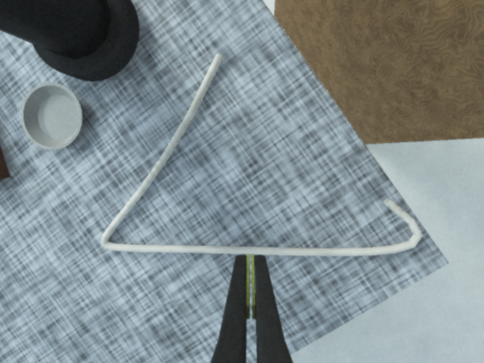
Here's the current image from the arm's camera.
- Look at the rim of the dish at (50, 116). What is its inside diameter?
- approximately 5.4 cm
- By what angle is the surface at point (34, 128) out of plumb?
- approximately 43°
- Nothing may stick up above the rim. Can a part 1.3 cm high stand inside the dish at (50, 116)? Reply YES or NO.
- NO
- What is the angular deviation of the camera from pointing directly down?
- approximately 10°
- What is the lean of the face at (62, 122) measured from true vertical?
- approximately 90°
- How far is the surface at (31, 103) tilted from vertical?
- approximately 41°
